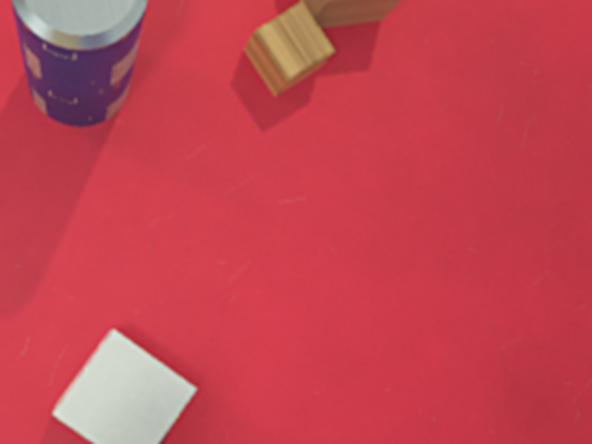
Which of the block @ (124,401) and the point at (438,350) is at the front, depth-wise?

block @ (124,401)

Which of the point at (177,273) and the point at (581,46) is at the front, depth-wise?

point at (177,273)

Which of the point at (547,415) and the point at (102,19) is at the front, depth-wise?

point at (102,19)

